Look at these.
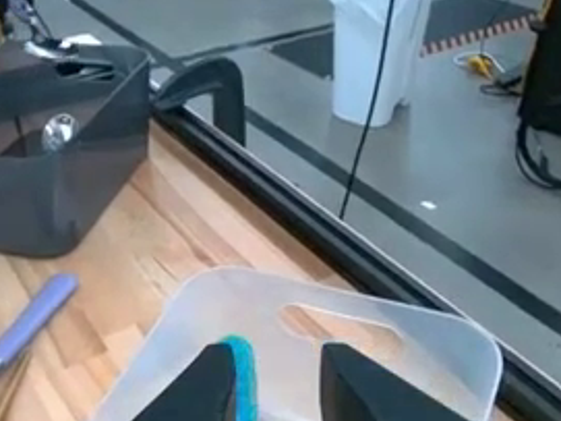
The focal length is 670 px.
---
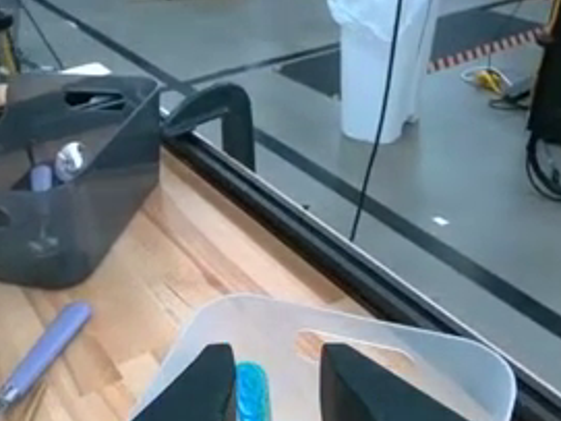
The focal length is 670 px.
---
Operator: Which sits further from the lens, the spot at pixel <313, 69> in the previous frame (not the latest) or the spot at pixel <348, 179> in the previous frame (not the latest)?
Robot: spot at pixel <313, 69> in the previous frame (not the latest)
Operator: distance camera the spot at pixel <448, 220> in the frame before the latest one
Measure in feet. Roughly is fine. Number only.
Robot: 6
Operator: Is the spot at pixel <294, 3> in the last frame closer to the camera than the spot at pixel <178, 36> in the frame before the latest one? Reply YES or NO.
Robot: NO
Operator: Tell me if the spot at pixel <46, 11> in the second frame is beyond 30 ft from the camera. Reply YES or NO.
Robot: NO
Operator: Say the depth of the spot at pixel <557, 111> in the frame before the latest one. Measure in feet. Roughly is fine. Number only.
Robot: 7
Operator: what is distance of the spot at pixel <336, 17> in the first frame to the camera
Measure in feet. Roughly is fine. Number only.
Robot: 8
